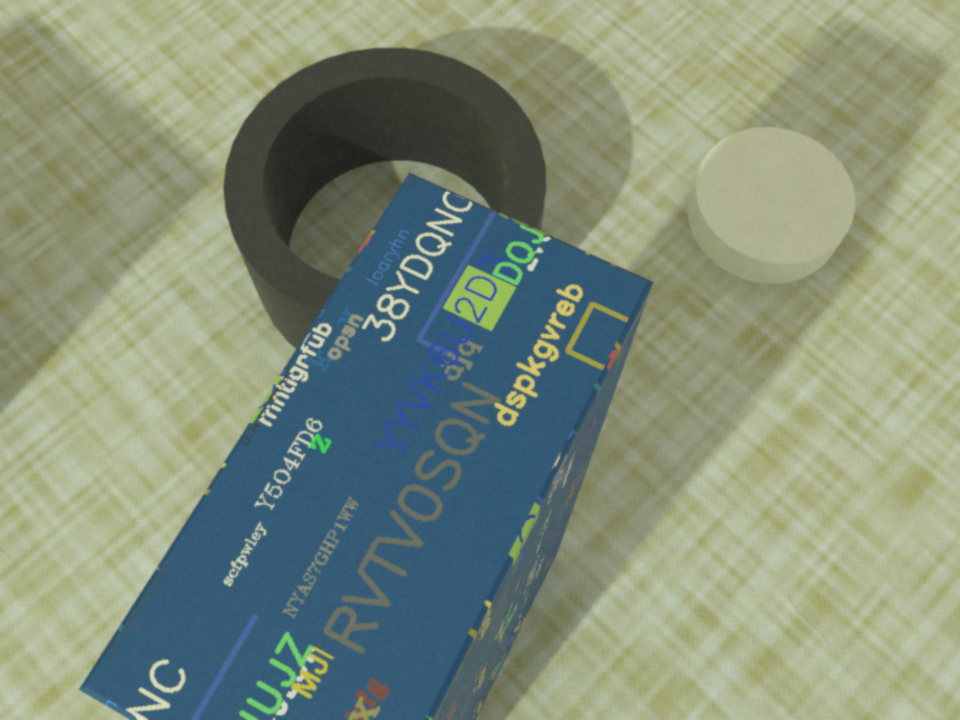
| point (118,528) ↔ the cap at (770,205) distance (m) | 0.24 |
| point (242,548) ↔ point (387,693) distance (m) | 0.03 |
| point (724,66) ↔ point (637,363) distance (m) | 0.13 |
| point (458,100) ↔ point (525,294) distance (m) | 0.20 |
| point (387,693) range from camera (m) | 0.13 |
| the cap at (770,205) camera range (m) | 0.35 |
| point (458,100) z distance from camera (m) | 0.33 |
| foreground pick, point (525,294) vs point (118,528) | point (525,294) |
